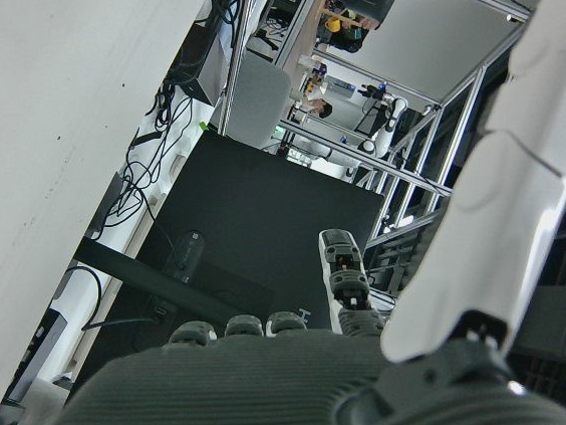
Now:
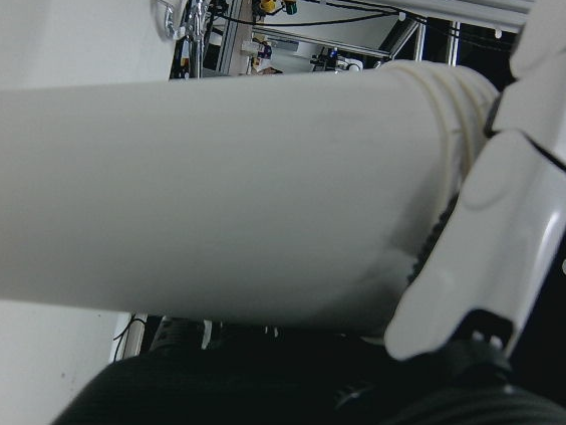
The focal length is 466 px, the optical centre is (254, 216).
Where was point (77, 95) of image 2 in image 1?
out of view
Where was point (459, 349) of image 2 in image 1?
on the gripper
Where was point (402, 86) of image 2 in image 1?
out of view
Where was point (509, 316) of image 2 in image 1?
on the gripper
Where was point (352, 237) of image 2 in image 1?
out of view
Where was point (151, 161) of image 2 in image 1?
out of view
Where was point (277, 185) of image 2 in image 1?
out of view
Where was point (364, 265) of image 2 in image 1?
out of view
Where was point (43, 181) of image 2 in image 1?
out of view
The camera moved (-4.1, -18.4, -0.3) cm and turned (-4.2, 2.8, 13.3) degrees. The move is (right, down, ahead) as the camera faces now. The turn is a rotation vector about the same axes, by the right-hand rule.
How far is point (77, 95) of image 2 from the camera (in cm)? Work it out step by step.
Same point in image 1: out of view, so can't triangulate
Depth ≈ 11.7 cm
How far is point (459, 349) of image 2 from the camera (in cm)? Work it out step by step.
Same point in image 1: it moves with the camera, so can't triangulate
Depth ≈ 7.4 cm
